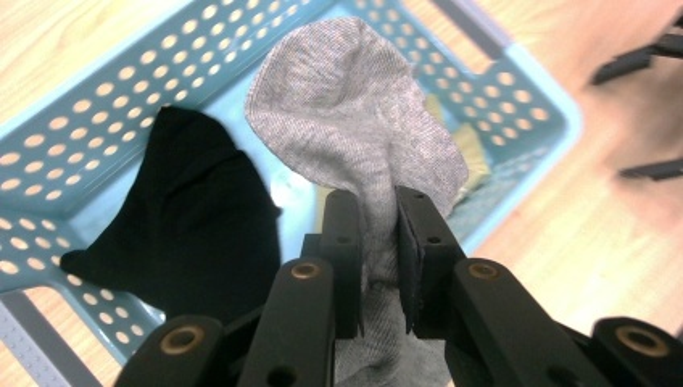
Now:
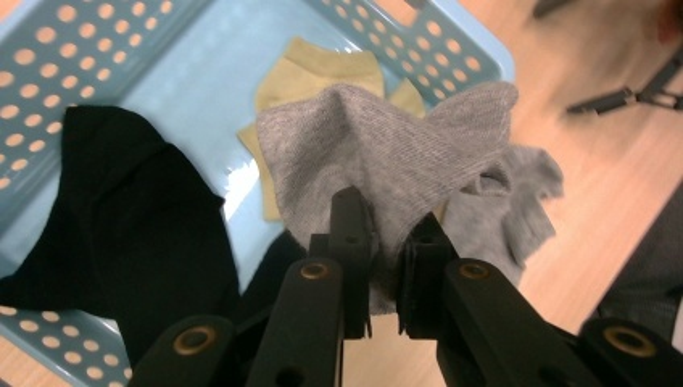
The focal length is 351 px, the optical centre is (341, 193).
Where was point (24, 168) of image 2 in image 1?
[114, 154]
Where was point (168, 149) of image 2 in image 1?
[239, 155]
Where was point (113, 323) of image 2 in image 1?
[159, 313]
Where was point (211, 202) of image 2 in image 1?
[270, 210]
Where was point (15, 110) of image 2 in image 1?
[126, 101]
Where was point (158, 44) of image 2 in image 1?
[247, 62]
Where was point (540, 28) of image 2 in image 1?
[597, 93]
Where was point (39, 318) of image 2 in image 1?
[98, 294]
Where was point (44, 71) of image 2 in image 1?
[157, 72]
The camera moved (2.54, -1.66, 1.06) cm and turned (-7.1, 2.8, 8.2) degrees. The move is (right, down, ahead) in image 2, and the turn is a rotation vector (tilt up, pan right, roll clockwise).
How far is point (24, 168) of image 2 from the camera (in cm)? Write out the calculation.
Same point in image 1: (114, 154)
Lens distortion: small
With the camera's turn undone = (114, 154) rotated by (7.1, -2.8, -8.2) degrees = (78, 143)
Parallax in x = 78 - 24 = 54 px
Pixels from centre = 78 - 341 = -263 px
Depth = (focal length * move right - pixels from centre * move ahead) / parallax = (351 * 2.54 - (-263) * 1.06) / 54 = (891.54 - (-278.78)) / 54 = 1170.32 / 54 = 21.7 cm
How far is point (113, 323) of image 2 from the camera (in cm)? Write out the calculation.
Same point in image 1: (159, 313)
Lens distortion: small
With the camera's turn undone = (159, 313) rotated by (7.1, -2.8, -8.2) degrees = (160, 294)
Parallax in x = 160 - 113 = 47 px
Pixels from centre = 160 - 341 = -181 px
Depth = (focal length * move right - pixels from centre * move ahead) / parallax = (351 * 2.54 - (-181) * 1.06) / 47 = (891.54 - (-191.86)) / 47 = 1083.4 / 47 = 23.1 cm
